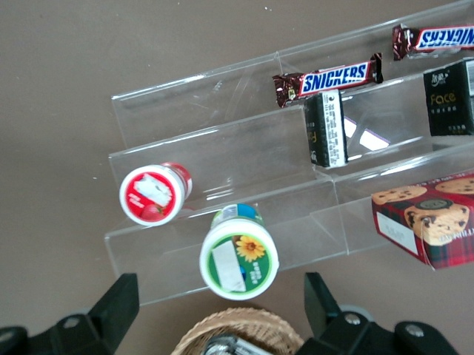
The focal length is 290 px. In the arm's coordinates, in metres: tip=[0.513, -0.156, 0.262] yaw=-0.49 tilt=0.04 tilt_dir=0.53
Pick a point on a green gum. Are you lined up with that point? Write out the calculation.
Green gum: at (239, 259)
Spot straight below the gripper: (225, 250)
Offset right in the picture ≈ 0.009 m
Offset up in the picture ≈ -0.006 m
Picture right, in the arm's axes = (cos(yaw), sin(yaw)) = (cos(-0.49), sin(-0.49)) = (0.882, -0.471)
Picture up, in the arm's axes = (-sin(yaw), cos(yaw)) = (0.471, 0.882)
Move = offset right × picture right + offset up × picture up = 0.009 × (0.882, -0.471) + (-0.006) × (0.471, 0.882) = (0.005, -0.010) m
New position = tip + move = (0.513, -0.156) + (0.005, -0.010) = (0.518, -0.166) m
Length of the move = √(0.005² + (-0.010)²) = 0.011 m
Lined up (within 0.02 m)? 0.011 < 0.02, so yes
